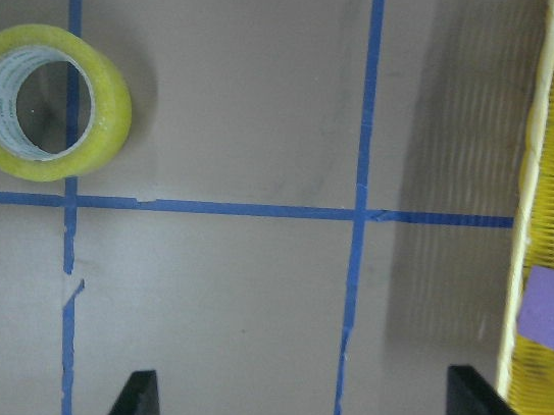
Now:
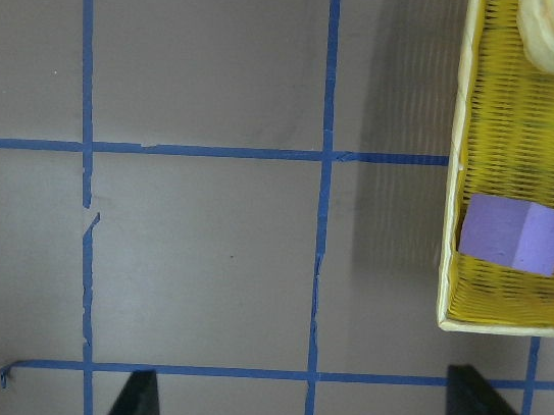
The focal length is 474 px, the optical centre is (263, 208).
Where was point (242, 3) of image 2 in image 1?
[263, 32]
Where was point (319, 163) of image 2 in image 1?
[350, 223]
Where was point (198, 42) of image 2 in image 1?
[208, 77]
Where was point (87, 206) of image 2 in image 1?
[68, 272]
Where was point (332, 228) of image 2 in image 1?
[363, 299]
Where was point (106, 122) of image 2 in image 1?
[94, 173]
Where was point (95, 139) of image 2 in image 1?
[80, 192]
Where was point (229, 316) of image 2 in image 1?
[239, 401]
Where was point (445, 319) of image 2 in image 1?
out of view
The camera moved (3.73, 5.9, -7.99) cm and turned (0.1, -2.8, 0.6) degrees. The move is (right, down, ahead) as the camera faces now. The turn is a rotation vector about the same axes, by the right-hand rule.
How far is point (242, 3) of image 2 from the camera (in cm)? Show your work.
In image 1: (263, 32)
Lens distortion: small
With the camera's turn undone = (263, 32) rotated by (-0.1, 2.8, -0.6) degrees = (284, 33)
Parallax in x = 284 − 242 = 42 px
Pixels from centre = 284 − 263 = 21 px
Depth = (focal length × move right − pixels from centre × move ahead) / parallax = (474 × 3.73 − 21 × (-7.99)) / 42 = (1768.02 − (-167.79)) / 42 = 1935.81 / 42 = 46.1 cm
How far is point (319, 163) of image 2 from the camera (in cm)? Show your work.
In image 1: (350, 223)
Lens distortion: small
With the camera's turn undone = (350, 223) rotated by (-0.1, 2.8, -0.6) degrees = (374, 223)
Parallax in y = 223 − 163 = 60 px
Pixels from centre = 223 − 208 = 15 px
Depth = (focal length × move down − pixels from centre × move ahead) / parallax = (474 × 5.9 − 15 × (-7.99)) / 60 = (2796.6 − (-119.85)) / 60 = 2916.45 / 60 = 48.6 cm
